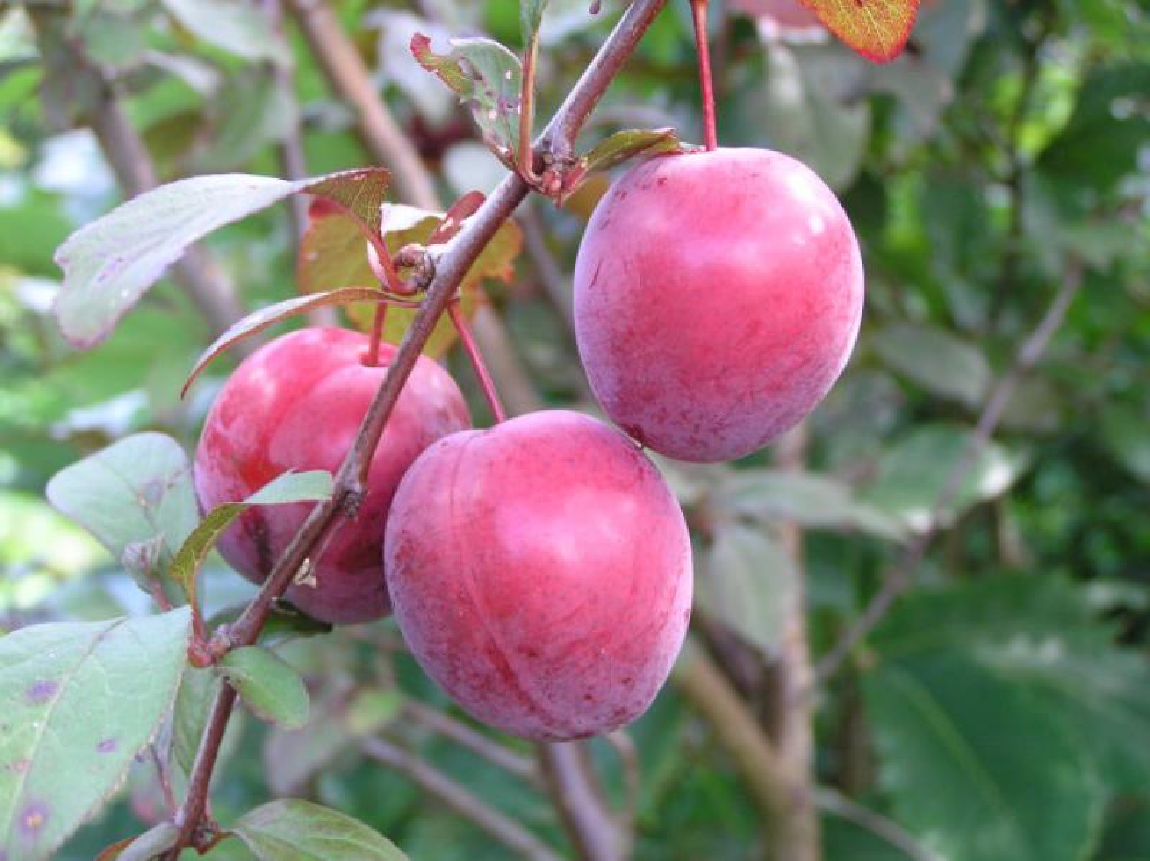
Operator: How long do you think the plum fruit cluster is?
Robot: Somewhere around 81 mm.
Operator: Tell me the width of the plum at <539, 574> in the real world.
Robot: I'd put it at 37 mm.
Operator: From this vantage point, how far off is the branch at <956, 475>?
Robot: Maybe 461 mm.
